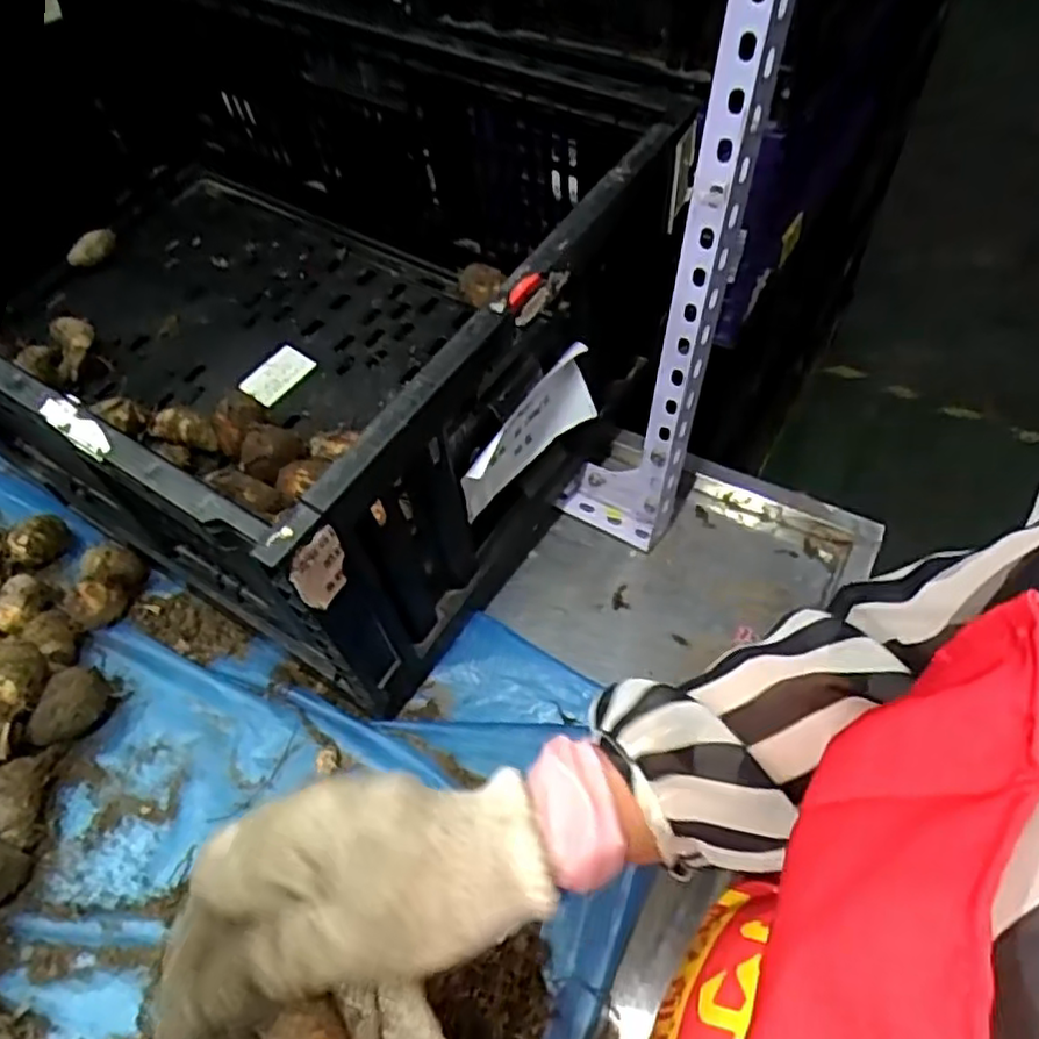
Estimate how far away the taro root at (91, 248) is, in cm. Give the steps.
Edge pixels: (72, 266), (111, 230)
Actual size ~ 5.3 cm
Size in pixels = sqrt((111 - 72)**2 + (266 - 230)**2) = 53 px
Focal length ~ 790 px
Distance from the camera = focal length * actual size / size in pixels = 790 * 5.3 / 53 = 79.0 cm
